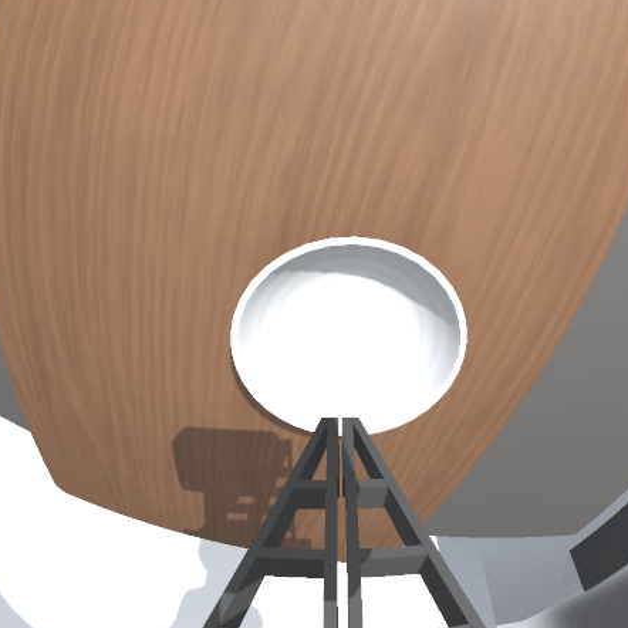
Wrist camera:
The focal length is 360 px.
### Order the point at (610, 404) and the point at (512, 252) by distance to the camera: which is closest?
point at (512, 252)

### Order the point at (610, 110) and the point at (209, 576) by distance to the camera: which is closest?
point at (610, 110)

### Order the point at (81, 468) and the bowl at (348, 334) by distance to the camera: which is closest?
bowl at (348, 334)

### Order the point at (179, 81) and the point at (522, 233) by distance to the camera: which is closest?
point at (179, 81)

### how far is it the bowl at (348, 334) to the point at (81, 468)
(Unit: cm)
27.4

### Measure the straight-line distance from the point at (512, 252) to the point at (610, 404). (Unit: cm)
16.0

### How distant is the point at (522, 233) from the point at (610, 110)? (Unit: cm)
8.2

